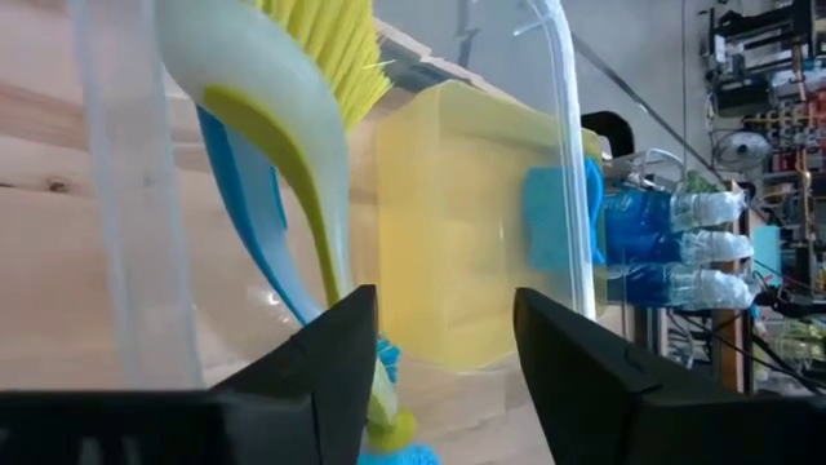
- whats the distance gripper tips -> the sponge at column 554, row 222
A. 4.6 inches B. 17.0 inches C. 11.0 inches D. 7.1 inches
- A. 4.6 inches
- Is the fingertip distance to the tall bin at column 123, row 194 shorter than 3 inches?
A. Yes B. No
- B. No
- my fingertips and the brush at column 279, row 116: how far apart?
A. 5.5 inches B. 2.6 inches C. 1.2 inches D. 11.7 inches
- B. 2.6 inches
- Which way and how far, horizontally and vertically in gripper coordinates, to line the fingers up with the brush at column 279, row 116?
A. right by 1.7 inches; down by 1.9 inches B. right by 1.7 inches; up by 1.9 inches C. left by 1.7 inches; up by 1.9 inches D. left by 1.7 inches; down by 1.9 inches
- C. left by 1.7 inches; up by 1.9 inches
